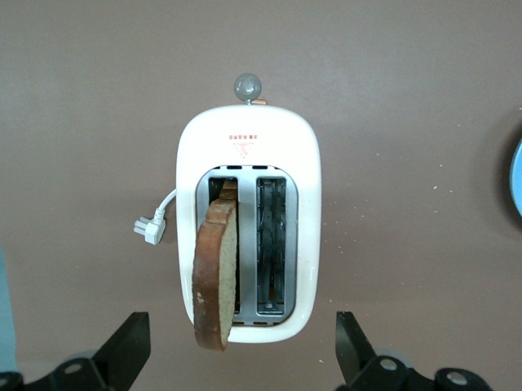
the slice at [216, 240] depth	21.6 cm
end effector lateral offset to the slice	Left by 2.2 cm
